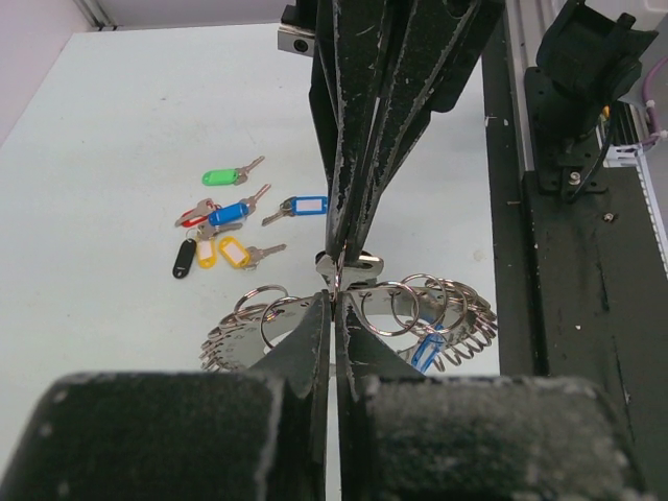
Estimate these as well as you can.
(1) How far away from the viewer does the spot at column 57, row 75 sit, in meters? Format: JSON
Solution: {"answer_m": 0.673}
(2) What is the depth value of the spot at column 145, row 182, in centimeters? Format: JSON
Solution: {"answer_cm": 53.9}
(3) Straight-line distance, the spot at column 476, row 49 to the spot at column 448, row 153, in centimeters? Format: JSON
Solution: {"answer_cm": 36.4}
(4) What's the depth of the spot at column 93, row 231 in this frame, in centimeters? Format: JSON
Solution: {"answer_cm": 51.2}
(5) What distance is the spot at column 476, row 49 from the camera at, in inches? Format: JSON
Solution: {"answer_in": 5.7}
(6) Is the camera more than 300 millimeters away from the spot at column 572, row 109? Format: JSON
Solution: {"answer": true}
